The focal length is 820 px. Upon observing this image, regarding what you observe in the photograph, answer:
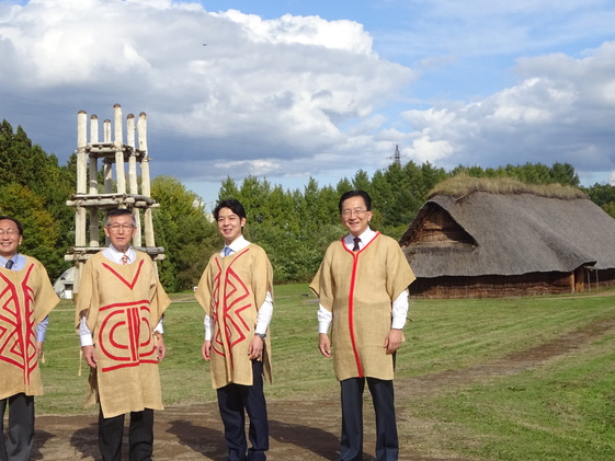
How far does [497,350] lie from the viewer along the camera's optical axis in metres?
18.6

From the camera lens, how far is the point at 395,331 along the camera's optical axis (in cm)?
646

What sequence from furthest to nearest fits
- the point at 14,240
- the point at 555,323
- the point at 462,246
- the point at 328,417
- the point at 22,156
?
the point at 22,156, the point at 462,246, the point at 555,323, the point at 328,417, the point at 14,240

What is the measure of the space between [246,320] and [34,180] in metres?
71.5

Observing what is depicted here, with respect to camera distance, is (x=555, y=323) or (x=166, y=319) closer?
(x=555, y=323)

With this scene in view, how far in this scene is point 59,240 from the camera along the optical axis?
68.4 metres

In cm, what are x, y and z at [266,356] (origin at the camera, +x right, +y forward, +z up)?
(-33, 667, -103)

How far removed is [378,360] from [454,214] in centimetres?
3778

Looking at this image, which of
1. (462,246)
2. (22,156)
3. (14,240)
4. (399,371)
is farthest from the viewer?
(22,156)

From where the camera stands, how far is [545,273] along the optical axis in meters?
42.1

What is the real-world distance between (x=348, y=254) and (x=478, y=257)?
3602 cm

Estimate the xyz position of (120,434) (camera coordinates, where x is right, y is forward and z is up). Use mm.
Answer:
(-1475, 6385, -1605)

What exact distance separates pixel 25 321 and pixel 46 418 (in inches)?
122

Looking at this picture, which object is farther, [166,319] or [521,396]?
[166,319]

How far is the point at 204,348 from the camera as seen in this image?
6.66 m

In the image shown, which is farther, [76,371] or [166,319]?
[166,319]

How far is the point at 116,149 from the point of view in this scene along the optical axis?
32719mm

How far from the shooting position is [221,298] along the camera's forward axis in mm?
6565

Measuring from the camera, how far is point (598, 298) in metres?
36.2

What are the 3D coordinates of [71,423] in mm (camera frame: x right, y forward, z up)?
(-2578, 8860, -2110)

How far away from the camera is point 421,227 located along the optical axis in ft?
148

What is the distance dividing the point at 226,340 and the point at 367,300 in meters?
1.17

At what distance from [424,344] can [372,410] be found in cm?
1049
